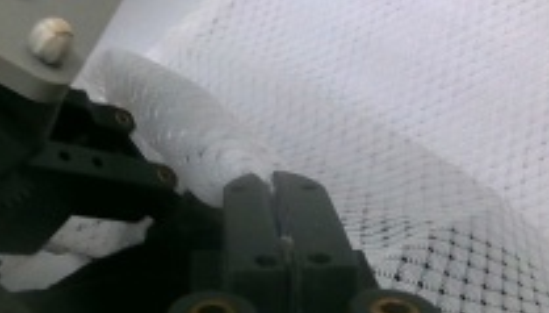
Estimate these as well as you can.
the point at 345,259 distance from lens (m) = 0.105
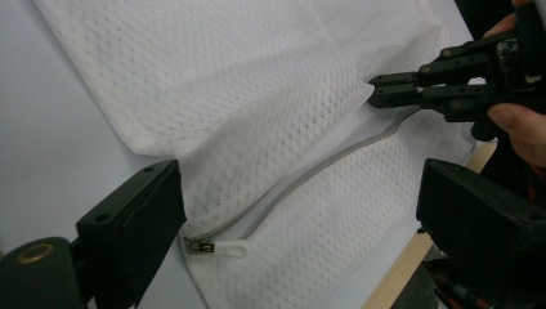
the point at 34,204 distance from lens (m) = 0.135
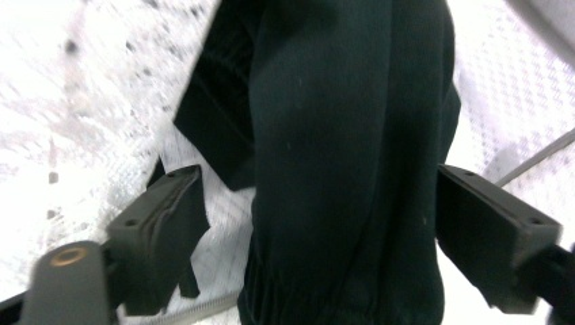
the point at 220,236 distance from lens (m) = 0.137
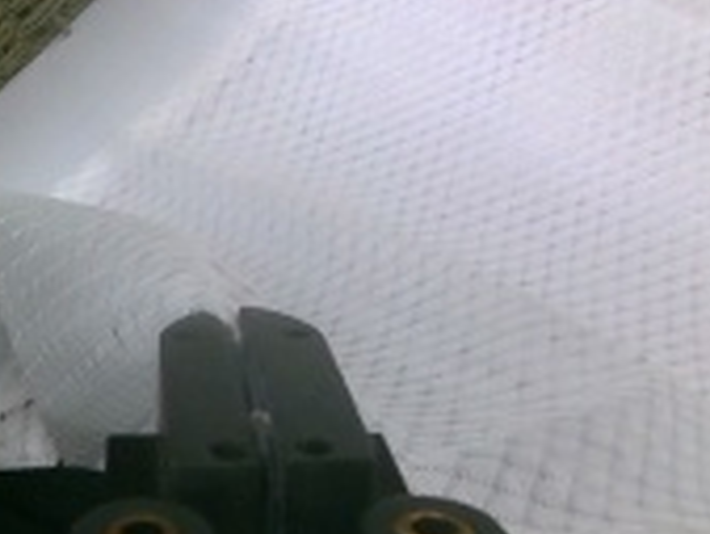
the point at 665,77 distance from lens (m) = 0.313
